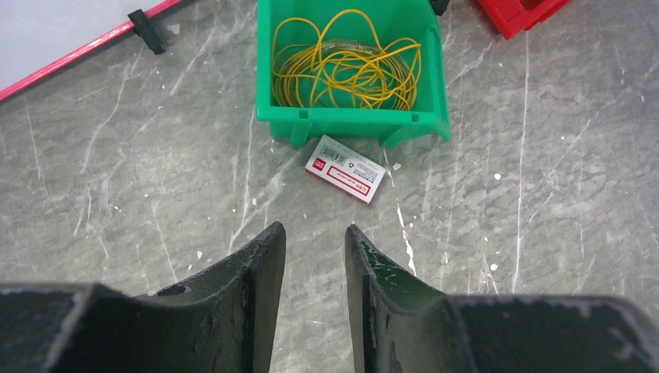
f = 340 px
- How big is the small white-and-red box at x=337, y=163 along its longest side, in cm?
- Approx. 6.7 centimetres.
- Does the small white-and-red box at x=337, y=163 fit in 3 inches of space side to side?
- Yes.
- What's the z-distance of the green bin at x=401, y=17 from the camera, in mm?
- Approx. 307 millimetres.
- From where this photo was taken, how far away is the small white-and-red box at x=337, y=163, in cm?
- Approx. 31.5 centimetres.
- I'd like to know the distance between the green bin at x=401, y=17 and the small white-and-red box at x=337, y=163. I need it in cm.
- Approx. 14.7 centimetres.
